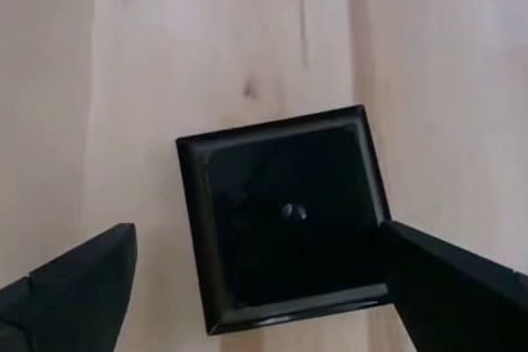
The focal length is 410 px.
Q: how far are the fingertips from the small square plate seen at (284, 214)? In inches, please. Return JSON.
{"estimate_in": 0.3}
